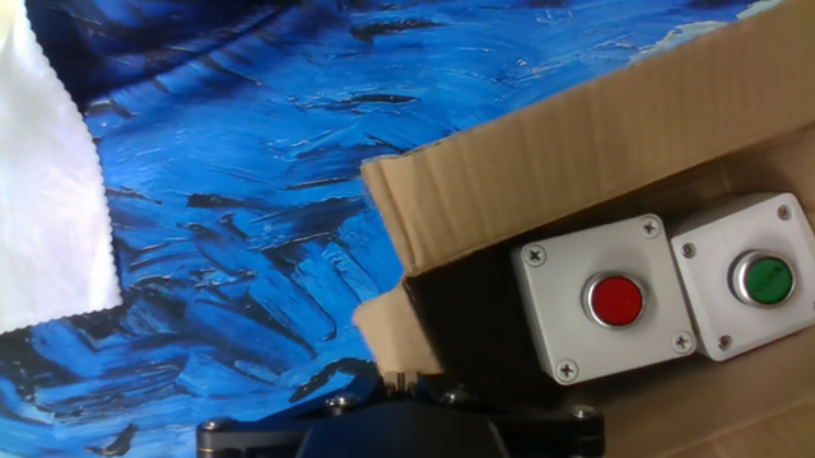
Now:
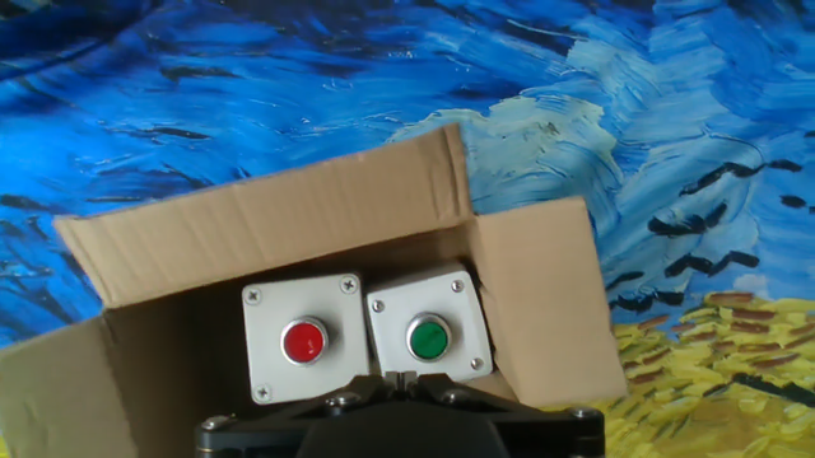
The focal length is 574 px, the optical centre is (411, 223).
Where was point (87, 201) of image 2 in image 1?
[287, 189]
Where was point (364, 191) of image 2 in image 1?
[755, 74]
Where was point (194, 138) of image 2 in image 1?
[398, 101]
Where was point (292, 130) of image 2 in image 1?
[509, 75]
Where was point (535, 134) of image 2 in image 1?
hidden
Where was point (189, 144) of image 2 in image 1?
[393, 109]
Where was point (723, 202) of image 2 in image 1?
out of view
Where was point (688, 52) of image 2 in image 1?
out of view
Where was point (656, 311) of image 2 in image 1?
out of view
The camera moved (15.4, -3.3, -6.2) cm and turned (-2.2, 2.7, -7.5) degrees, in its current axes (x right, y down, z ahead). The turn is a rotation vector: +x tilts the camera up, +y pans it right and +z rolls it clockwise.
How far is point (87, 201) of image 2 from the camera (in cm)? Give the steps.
Same point in image 1: (287, 189)
Lens distortion: small
With the camera's turn undone = (287, 189) rotated by (2.2, -2.7, 7.5) degrees = (265, 148)
Disparity in x = 265 - 87 = 178 px
Pixels from centre = 265 - 411 = -146 px
Depth = (focal length * move right - pixels from centre * move ahead) / disparity = (574 * 15.4 - (-146) * (-6.2)) / 178 = (8839.6 - 905.2) / 178 = 7934.4 / 178 = 44.6 cm
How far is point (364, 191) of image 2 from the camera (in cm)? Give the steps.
Same point in image 1: (755, 74)
Lens distortion: small
With the camera's turn undone = (755, 74) rotated by (2.2, -2.7, 7.5) degrees = (740, 99)
Disparity in x = 740 - 364 = 376 px
Pixels from centre = 740 - 411 = 329 px
Depth = (focal length * move right - pixels from centre * move ahead) / disparity = (574 * 15.4 - 329 * (-6.2)) / 376 = (8839.6 - (-2039.8)) / 376 = 10879.4 / 376 = 28.9 cm
